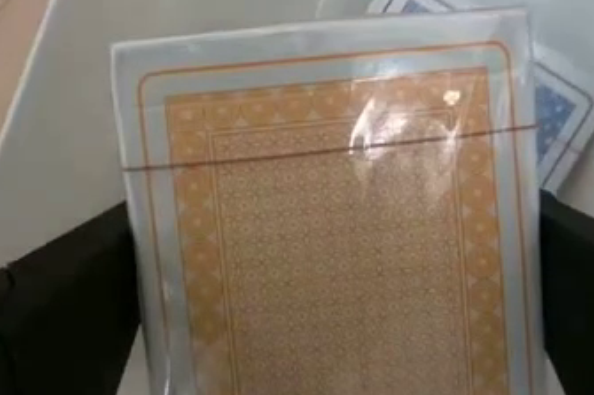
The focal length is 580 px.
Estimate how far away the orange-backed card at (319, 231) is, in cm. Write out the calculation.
Actual size ≈ 6.1 cm
Opposite edges: (135, 243), (538, 218)
Size in pixels = √((538 − 135)² + (243 − 218)²) = 404 px
Depth = focal length × actual size ÷ size in pixels = 580 × 6.1 ÷ 404 = 8.8 cm
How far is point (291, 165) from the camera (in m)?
0.086
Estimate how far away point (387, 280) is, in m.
0.087
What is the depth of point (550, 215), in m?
0.093
